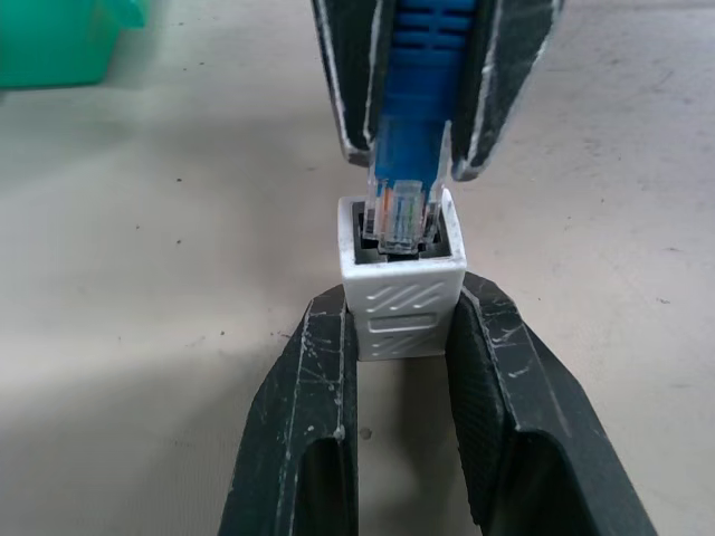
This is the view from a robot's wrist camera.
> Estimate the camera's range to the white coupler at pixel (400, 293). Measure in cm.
about 7.5 cm
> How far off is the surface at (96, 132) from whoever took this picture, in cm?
about 12.5 cm
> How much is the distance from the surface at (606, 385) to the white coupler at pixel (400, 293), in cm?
about 4.7 cm
